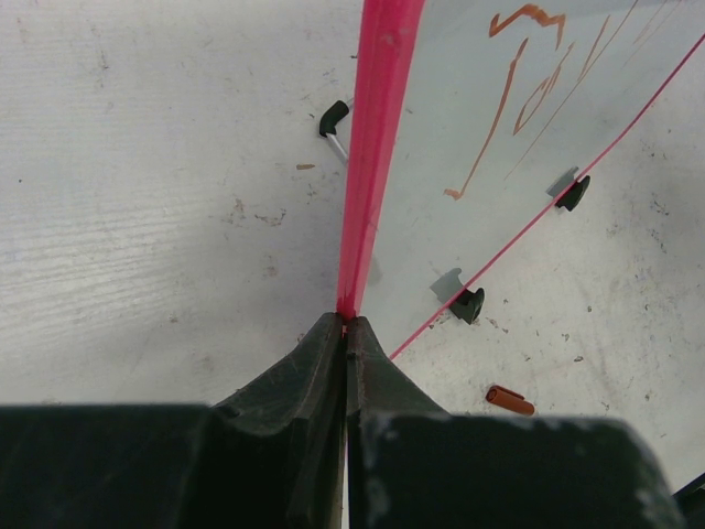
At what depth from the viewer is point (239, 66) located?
0.975 ft

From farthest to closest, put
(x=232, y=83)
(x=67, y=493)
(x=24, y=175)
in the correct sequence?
(x=232, y=83), (x=24, y=175), (x=67, y=493)

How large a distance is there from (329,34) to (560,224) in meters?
0.240

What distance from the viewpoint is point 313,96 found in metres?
0.317

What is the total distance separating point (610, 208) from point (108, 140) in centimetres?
40.7

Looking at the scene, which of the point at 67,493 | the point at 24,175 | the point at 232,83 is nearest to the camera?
the point at 67,493

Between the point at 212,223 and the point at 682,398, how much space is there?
465 millimetres

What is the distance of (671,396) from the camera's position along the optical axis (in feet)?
1.459

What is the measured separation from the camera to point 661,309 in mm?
449

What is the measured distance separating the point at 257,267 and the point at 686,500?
0.463 meters

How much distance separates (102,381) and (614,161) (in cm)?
45.0

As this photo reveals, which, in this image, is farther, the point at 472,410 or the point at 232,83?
the point at 472,410

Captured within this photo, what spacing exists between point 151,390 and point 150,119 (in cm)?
15.2

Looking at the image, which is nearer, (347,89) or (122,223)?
(122,223)

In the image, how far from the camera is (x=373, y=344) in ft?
0.372

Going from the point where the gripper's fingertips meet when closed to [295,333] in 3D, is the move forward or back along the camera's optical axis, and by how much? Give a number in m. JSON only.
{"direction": "forward", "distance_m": 0.149}

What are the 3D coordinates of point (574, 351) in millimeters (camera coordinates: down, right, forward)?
(73, 188, 397)

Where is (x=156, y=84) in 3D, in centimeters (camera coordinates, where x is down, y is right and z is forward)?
(-10.4, -11.2, 27.6)

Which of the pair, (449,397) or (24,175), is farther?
(449,397)

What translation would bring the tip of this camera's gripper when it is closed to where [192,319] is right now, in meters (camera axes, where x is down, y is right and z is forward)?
(0.012, -0.090, 0.124)

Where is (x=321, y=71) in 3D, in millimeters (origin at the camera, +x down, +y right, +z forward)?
(-130, -21, 321)

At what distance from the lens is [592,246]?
1.364 feet

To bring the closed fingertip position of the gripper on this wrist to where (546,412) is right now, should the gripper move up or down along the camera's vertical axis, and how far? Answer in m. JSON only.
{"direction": "down", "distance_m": 0.101}

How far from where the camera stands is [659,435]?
17.04 inches

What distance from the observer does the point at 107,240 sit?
259 millimetres

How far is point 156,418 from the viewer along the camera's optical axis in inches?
1.31

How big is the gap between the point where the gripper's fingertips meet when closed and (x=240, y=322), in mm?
151
